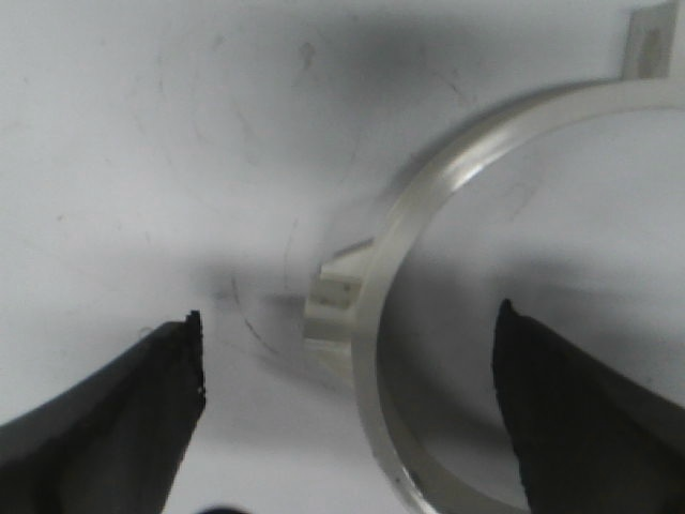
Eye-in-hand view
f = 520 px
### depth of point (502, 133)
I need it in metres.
It's roughly 0.125 metres from the lens.

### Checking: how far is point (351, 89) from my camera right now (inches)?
5.0 inches, roughly.

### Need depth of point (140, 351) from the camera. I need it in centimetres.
Roughly 10.1 centimetres from the viewpoint.

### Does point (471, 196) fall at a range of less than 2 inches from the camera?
no

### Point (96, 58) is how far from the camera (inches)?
Somewhere near 5.2 inches.

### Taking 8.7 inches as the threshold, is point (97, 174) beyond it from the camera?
no

